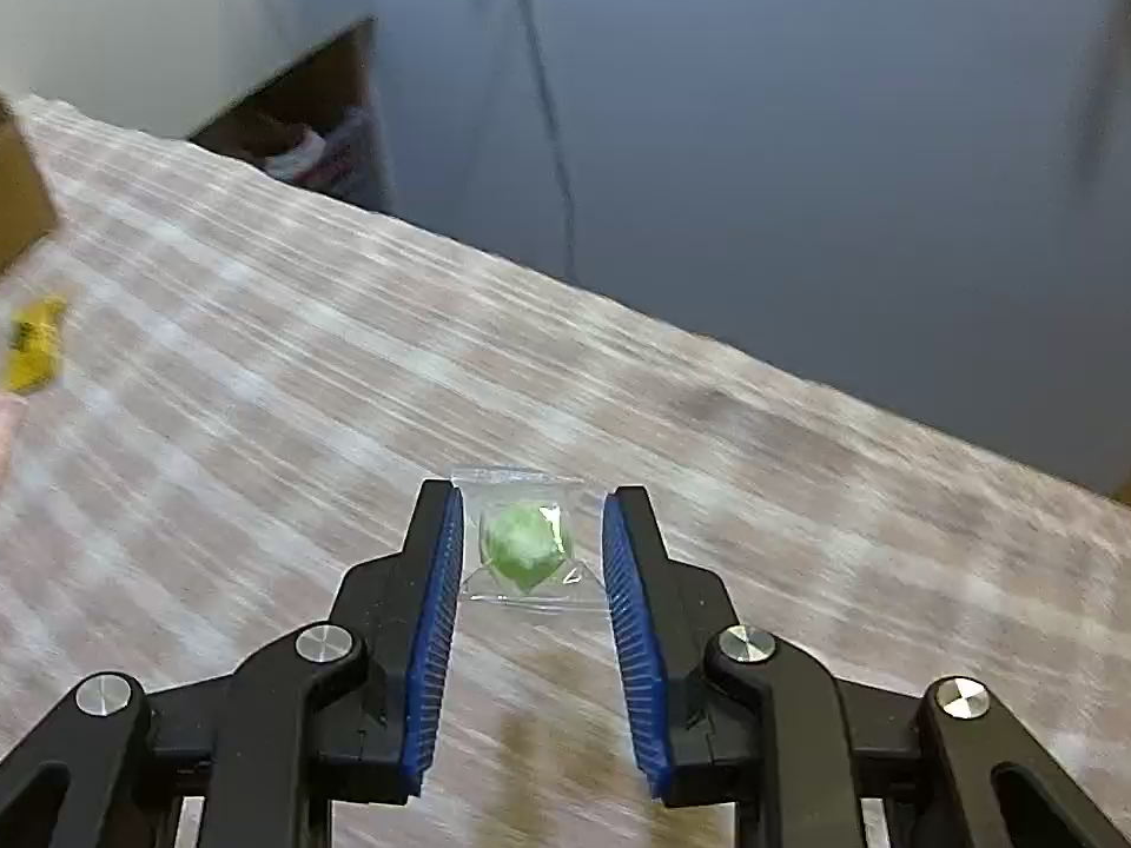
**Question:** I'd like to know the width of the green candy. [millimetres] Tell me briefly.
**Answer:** Best guess: 16 mm.

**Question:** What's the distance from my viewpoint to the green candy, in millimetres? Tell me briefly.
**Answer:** 126 mm, roughly.

